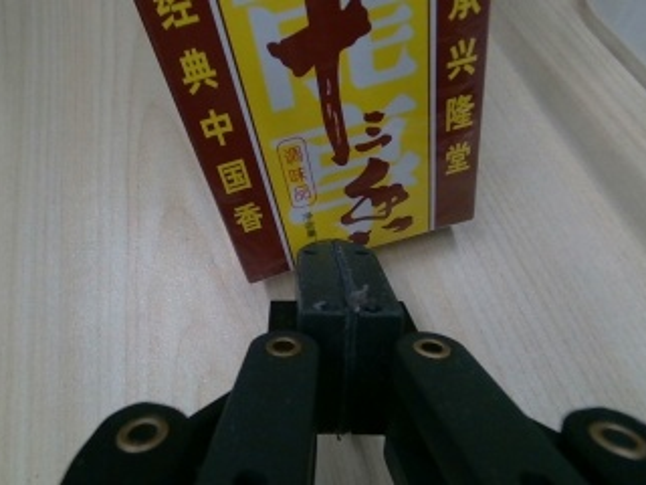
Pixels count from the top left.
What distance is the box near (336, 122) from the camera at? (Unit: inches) 3.5
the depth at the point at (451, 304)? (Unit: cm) 11.3
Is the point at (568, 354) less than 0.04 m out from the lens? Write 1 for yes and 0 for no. 0
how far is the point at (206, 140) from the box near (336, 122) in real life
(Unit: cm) 2.6
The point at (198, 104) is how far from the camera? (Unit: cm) 8.0
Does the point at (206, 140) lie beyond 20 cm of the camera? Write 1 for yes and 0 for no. 0
